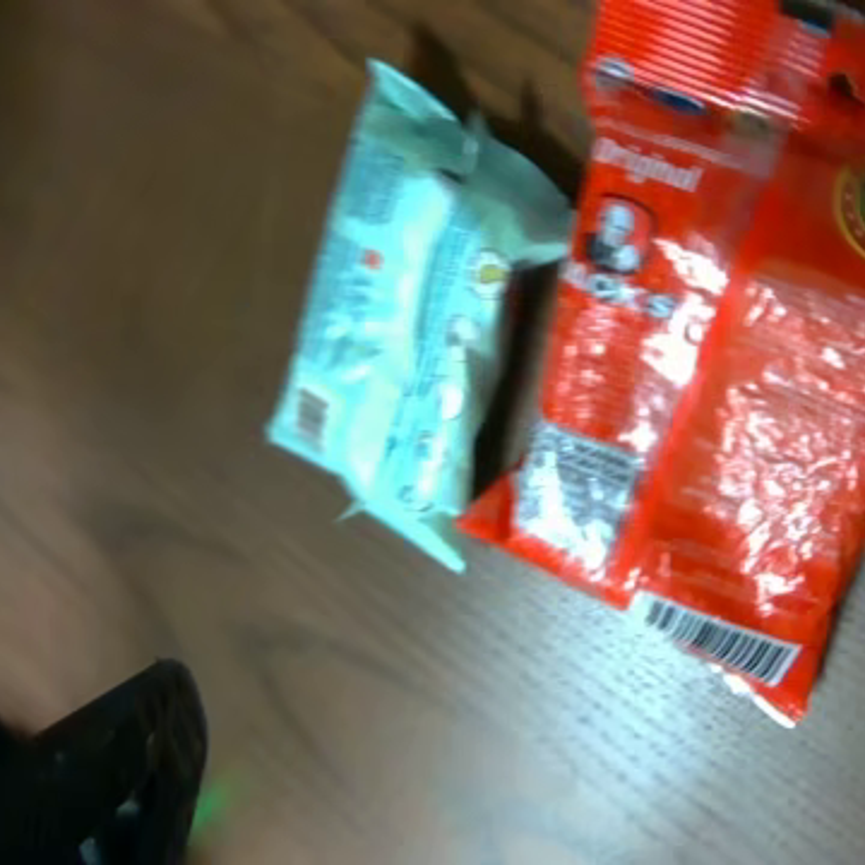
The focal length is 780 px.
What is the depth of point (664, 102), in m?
0.173
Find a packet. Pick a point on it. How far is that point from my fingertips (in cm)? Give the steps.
Where the fingertips would meet: at (548, 715), depth ~ 9.5 cm
Packet: at (448, 217), depth ~ 20.2 cm
Ahead = object depth - fingertip depth = 20.2 - 9.5 = 10.7 cm
Right of the fingertips ~ -2.6 cm
Down from the fingertips ~ -9.0 cm
Distance = sqrt(ahead**2 + right**2 + down**2) = sqrt(10.7**2 + (-2.6)**2 + (-9.0)**2) = 14.2 cm
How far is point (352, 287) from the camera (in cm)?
22.6
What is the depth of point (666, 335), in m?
0.177
